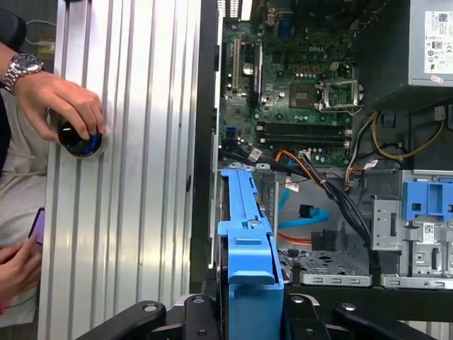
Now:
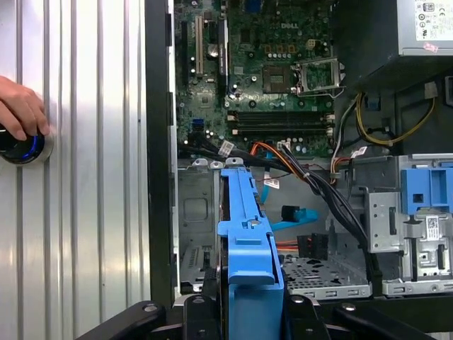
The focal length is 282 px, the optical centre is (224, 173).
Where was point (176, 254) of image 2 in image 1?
[212, 238]
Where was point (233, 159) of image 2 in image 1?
[262, 165]
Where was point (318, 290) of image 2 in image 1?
[326, 276]
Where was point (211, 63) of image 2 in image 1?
[245, 80]
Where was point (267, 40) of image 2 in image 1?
[295, 60]
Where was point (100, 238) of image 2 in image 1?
[141, 224]
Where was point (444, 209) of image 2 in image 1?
[439, 218]
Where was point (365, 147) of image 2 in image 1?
[376, 161]
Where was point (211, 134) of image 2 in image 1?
[242, 141]
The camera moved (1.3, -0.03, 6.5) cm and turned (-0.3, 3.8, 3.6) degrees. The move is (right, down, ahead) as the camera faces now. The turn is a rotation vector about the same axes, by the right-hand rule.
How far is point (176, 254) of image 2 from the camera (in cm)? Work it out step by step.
Match in image 1: (212, 238)
Lens distortion: small
Without the rotation = (212, 238) rotated by (0.3, -3.8, -3.6) degrees = (197, 238)
Shift in x = 197 - 176 = 21 px
Pixels from centre = 197 - 224 = -27 px
Depth = (focal length · move right - pixels from centre · move ahead) / shift = (282 · 1.3 - (-27) · 6.5) / 21 = (366.6 - (-175.5)) / 21 = 542.1 / 21 = 25.8 cm
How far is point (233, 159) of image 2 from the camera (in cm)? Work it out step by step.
Match in image 1: (262, 165)
Lens distortion: small
Without the rotation = (262, 165) rotated by (0.3, -3.8, -3.6) degrees = (242, 162)
Shift in x = 242 - 233 = 9 px, too small to triangulate
Estimated depth ≈ 27.9 cm
